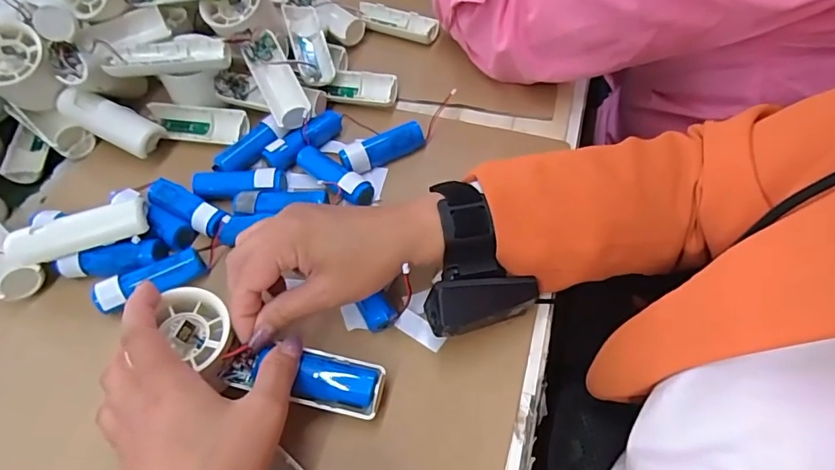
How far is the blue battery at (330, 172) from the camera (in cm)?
40.6
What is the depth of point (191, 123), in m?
0.436
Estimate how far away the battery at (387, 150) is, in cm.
41.9
